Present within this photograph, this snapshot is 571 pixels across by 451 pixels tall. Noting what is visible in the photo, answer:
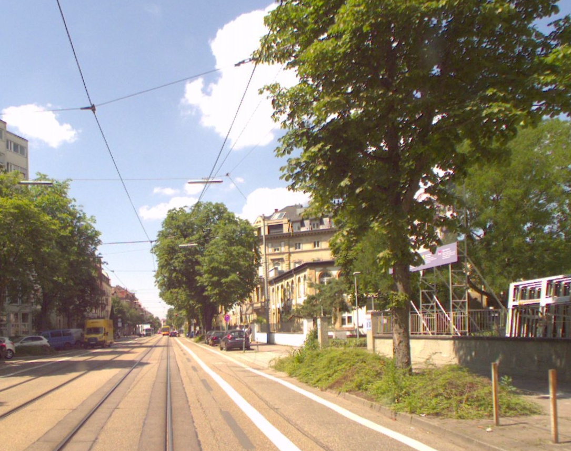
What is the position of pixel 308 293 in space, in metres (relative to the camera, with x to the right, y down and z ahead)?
(1.84, 6.28, 48.82)

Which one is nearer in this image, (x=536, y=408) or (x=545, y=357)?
(x=536, y=408)

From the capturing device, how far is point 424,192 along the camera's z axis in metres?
11.3

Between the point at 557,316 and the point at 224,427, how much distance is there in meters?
11.3

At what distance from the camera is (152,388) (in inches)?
485

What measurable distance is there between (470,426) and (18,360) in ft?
85.5

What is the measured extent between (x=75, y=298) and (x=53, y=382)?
43.1m

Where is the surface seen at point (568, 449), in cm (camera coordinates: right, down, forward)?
(323, 263, 657)

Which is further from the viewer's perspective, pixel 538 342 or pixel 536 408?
pixel 538 342

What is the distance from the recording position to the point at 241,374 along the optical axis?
17.0 metres

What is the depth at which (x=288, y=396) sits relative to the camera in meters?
11.1

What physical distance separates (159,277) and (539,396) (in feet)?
191

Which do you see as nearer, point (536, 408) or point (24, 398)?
point (536, 408)

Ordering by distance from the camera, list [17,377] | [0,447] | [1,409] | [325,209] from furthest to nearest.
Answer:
[17,377] > [325,209] > [1,409] > [0,447]

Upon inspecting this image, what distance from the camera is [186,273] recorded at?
61819mm

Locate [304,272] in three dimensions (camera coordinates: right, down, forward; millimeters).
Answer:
(1726, 5118, 57435)

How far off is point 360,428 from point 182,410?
3205 mm

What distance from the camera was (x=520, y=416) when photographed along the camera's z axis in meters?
8.70

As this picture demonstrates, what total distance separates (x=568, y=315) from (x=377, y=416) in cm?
849

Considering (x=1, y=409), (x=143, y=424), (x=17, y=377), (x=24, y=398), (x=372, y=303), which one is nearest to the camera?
(x=143, y=424)

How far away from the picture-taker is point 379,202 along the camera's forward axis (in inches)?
452

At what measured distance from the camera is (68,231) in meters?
42.5

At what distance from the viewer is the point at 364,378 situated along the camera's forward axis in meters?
12.3
